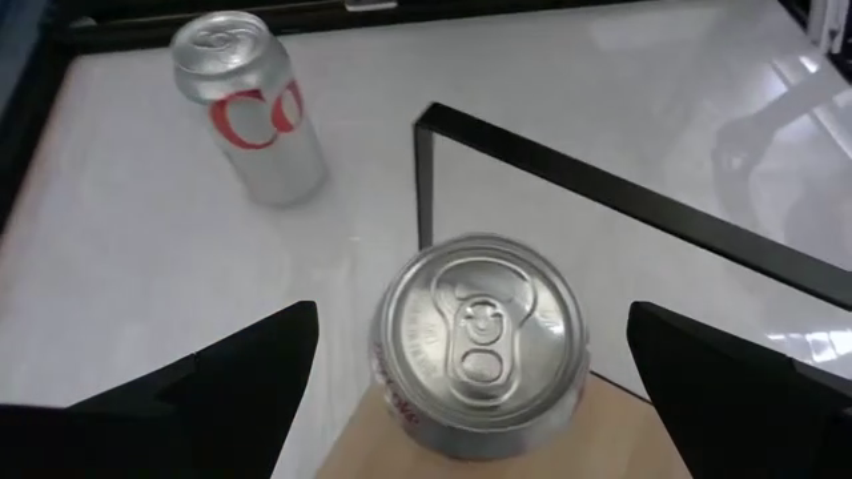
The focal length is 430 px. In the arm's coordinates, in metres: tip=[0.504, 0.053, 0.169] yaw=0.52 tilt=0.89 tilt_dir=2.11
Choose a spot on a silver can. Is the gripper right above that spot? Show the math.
Silver can: at (481, 345)
Where the gripper would land: (468, 326)
Offset right in the image ≈ 0.003 m
Offset up in the image ≈ -0.005 m
Image right, in the arm's axes = (cos(yaw), sin(yaw)) = (cos(0.52), sin(0.52)) = (0.868, 0.497)
Image up, in the arm's axes = (-sin(yaw), cos(yaw)) = (-0.497, 0.868)
Move = offset right × image right + offset up × image up = 0.003 × (0.868, 0.497) + (-0.005) × (-0.497, 0.868) = (0.005, -0.003) m
Target = tip + move = (0.504, 0.053) + (0.005, -0.003) = (0.509, 0.050) m
Distance to move = √(0.005² + (-0.003)²) = 0.006 m
Lined up (within 0.02 m)? 0.006 < 0.02, so yes
